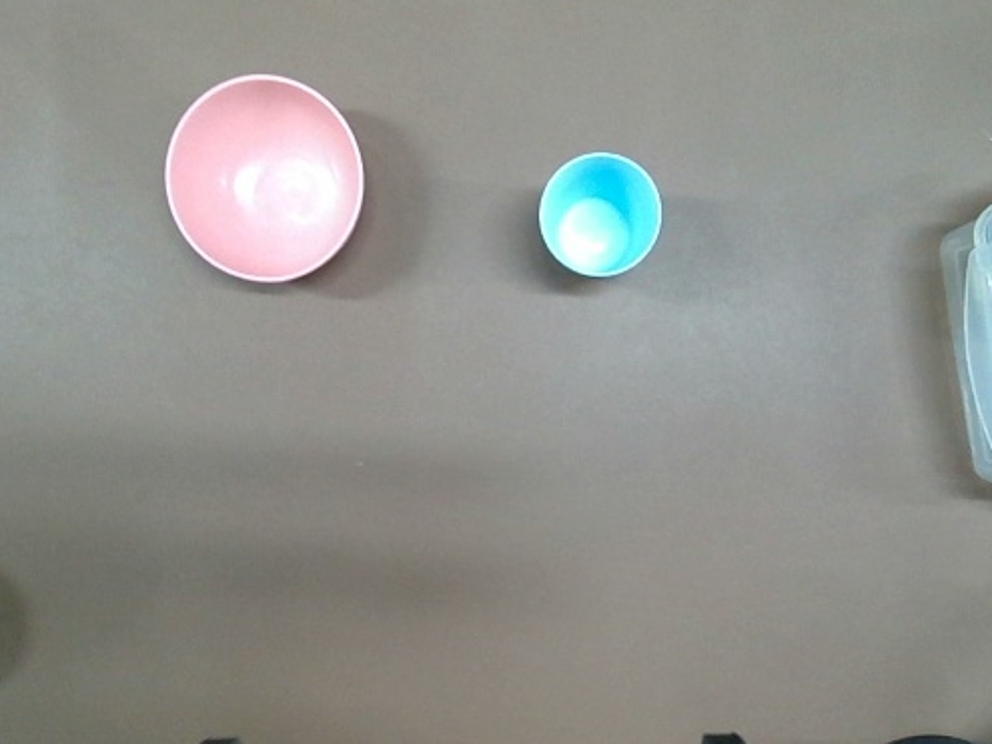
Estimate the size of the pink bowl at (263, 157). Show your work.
Real size ≈ 13.8 cm
Opposite edges: (263, 75), (263, 281)
Size in the image = 281 - 75 = 206 px
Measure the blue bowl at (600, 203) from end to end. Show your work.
Real size ≈ 8.3 cm
Opposite edges: (600, 153), (600, 275)
Size in the image = 275 - 153 = 122 px
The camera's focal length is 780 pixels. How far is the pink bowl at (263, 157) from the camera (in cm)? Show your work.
Depth = focal length * real size / size in the image = 780 * 13.8 / 206 = 52.3 cm
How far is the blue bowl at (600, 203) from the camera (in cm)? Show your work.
Depth = focal length * real size / size in the image = 780 * 8.3 / 122 = 53.1 cm
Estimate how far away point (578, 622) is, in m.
0.60
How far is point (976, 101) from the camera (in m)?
0.54
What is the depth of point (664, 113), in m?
0.55
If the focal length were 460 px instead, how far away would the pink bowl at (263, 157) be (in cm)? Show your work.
Depth = focal length * real size / size in the image = 460 * 13.8 / 206 = 30.8 cm
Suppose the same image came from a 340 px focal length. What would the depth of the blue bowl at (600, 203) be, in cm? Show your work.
Depth = focal length * real size / size in the image = 340 * 8.3 / 122 = 23.1 cm
